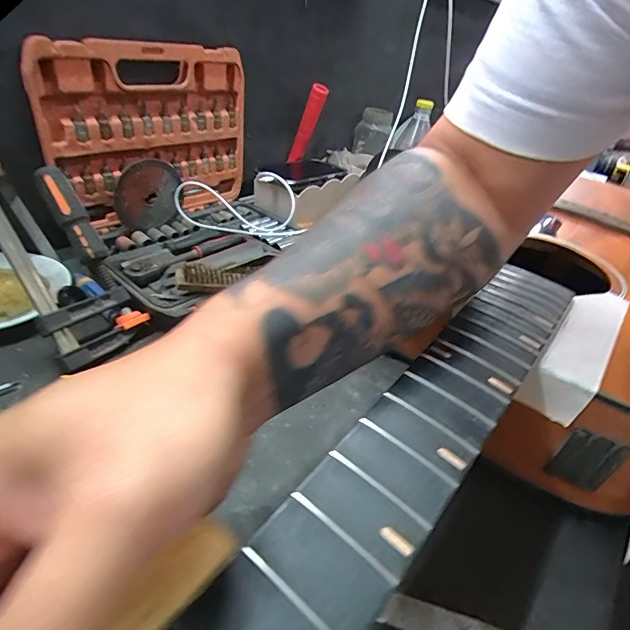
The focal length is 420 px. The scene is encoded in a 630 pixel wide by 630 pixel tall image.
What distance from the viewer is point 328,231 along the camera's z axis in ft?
0.70

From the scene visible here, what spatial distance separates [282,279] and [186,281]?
23.8 cm

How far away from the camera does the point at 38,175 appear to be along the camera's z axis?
356 mm

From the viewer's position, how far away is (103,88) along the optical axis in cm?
45.1

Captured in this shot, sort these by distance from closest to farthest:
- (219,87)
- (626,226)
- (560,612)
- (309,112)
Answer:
(560,612) → (626,226) → (219,87) → (309,112)

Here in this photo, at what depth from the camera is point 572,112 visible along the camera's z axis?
0.21 meters

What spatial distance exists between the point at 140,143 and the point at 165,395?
0.44m

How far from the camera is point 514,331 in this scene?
0.27 meters

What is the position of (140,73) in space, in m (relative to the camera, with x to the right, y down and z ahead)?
(-0.190, -0.262, 0.452)

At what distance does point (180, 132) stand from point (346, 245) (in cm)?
39.3

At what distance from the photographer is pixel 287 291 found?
17.8 centimetres

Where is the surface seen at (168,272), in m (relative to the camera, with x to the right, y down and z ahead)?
(-0.160, -0.046, 0.454)

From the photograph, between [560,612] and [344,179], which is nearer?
[560,612]

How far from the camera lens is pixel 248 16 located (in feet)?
1.68

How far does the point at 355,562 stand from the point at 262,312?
99mm

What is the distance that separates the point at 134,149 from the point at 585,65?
43.7 centimetres

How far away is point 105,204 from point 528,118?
0.44 metres

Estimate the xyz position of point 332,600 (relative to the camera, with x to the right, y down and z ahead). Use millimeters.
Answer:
(6, 96, 140)

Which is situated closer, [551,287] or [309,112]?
[551,287]

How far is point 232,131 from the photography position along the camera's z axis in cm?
55.9

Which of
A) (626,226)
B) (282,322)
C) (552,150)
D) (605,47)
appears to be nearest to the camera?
(282,322)

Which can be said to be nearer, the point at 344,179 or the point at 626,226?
the point at 626,226

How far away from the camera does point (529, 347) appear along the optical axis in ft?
0.86
